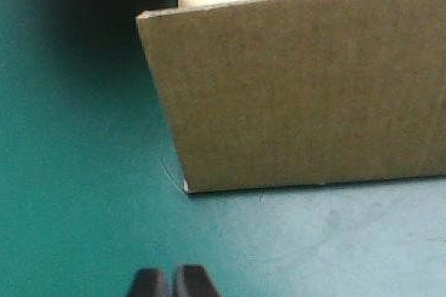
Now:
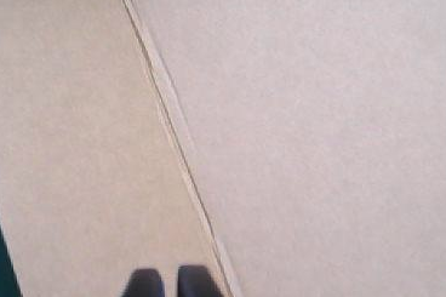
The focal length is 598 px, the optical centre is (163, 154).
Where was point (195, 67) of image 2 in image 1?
out of view
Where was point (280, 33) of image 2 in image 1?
out of view
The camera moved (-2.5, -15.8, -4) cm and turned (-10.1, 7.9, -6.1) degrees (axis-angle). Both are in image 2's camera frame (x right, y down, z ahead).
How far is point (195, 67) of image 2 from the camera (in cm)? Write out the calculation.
Same point in image 1: out of view, so can't triangulate
Depth ≈ 30.7 cm
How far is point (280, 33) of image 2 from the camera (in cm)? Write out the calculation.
Same point in image 1: out of view, so can't triangulate
Depth ≈ 30.6 cm
